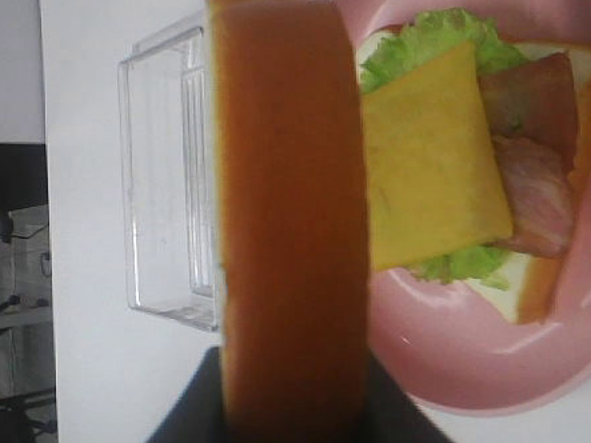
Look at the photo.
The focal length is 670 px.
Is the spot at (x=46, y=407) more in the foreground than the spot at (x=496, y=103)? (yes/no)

No.

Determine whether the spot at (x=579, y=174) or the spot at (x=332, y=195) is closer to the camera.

The spot at (x=332, y=195) is closest.

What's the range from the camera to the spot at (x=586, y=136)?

245 mm from the camera.

